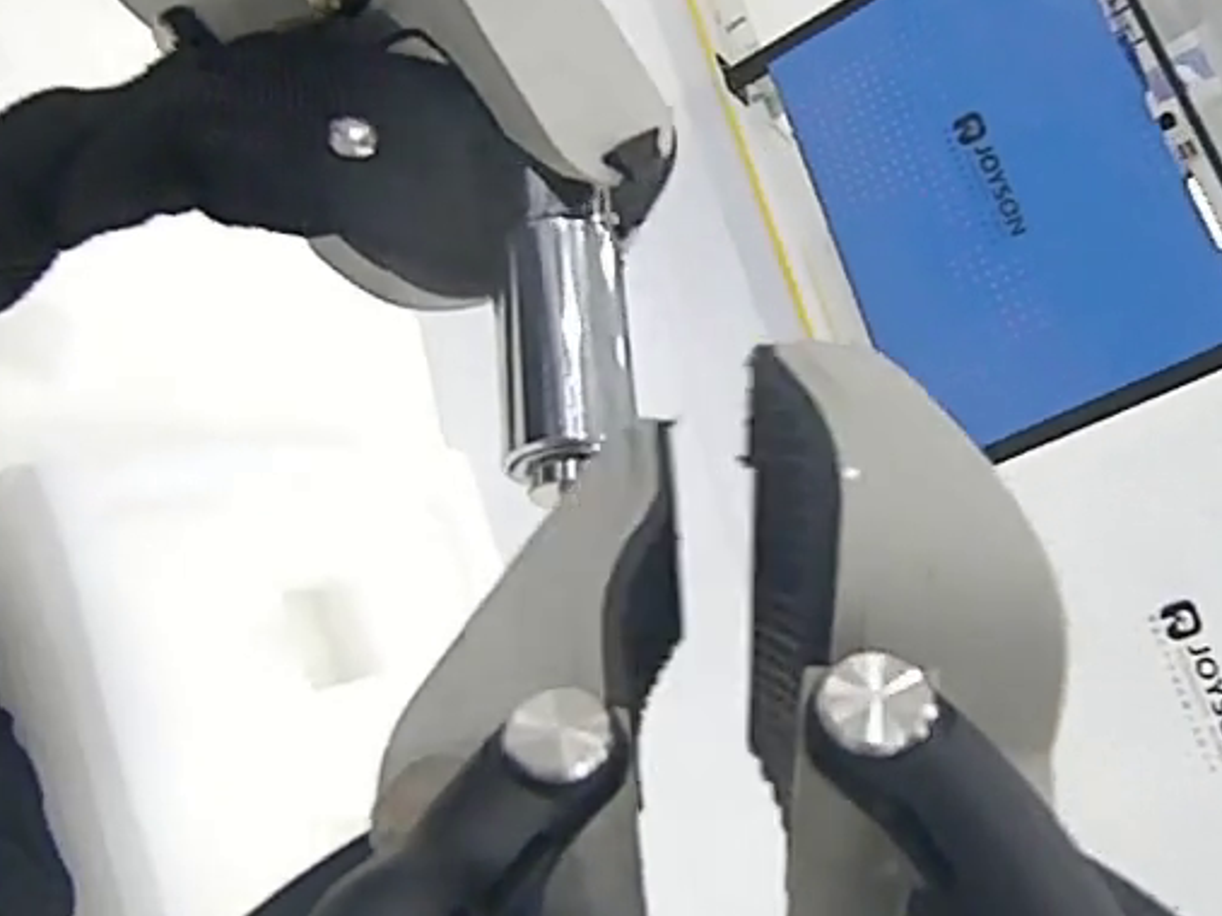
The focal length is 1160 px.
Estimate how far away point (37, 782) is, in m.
0.317
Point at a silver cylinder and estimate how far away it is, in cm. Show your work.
Location: (572, 396)
Opposite edges: (499, 342), (627, 336)
Span in the image = √((627 - 499)² + (342 - 336)²) = 128 px
Actual span ≈ 1.7 cm
Distance = focal length · actual span / span in the image = 1160 · 1.7 / 128 = 15.4 cm
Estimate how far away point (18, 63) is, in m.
0.438
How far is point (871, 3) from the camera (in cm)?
358.2
